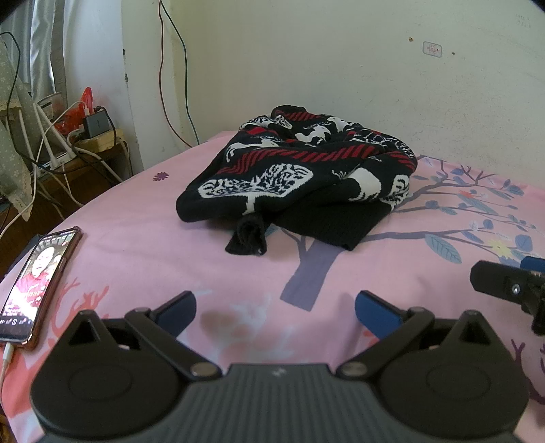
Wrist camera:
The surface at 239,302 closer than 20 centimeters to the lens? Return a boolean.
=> True
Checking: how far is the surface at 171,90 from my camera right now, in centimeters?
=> Roughly 55.3 centimeters
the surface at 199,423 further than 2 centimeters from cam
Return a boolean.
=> True
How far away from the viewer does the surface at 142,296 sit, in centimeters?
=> Roughly 17.7 centimeters
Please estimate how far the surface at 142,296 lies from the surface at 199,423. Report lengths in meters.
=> Roughly 0.164 meters
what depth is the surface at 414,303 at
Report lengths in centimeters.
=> Roughly 16.1 centimeters
